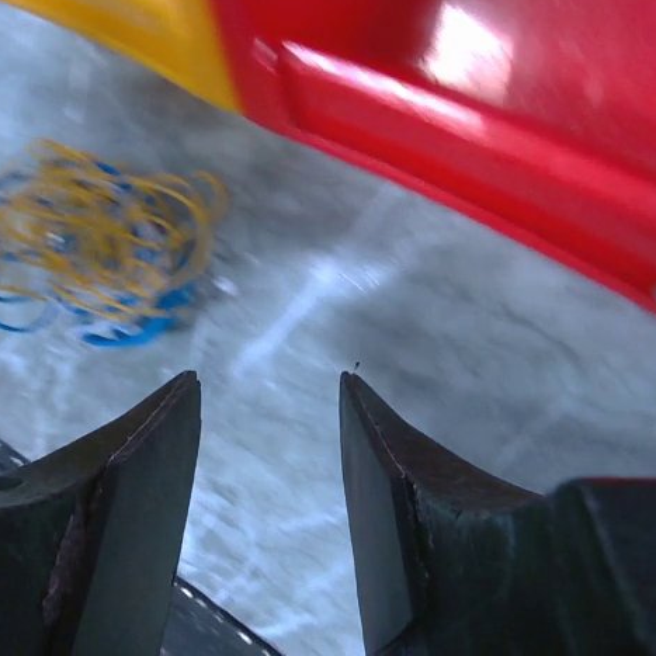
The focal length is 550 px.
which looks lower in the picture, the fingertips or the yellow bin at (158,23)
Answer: The fingertips.
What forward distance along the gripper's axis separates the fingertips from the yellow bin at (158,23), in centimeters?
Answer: 5.9cm.
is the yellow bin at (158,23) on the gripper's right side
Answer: No.
